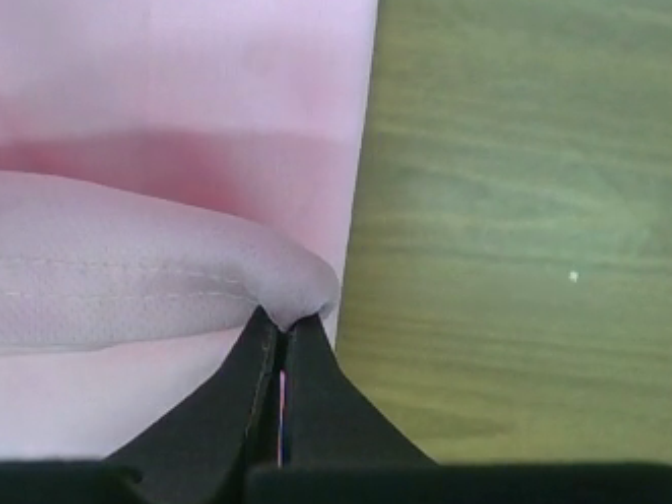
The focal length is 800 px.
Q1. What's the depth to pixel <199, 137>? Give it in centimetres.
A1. around 19.7 cm

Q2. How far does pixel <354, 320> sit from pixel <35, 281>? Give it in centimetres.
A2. around 9.9 cm

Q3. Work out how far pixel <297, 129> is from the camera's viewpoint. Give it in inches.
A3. around 7.8 in

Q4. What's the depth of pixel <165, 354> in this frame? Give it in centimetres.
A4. around 21.6 cm

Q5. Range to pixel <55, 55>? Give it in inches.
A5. around 7.4 in

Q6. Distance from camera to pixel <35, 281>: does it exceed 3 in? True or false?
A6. true

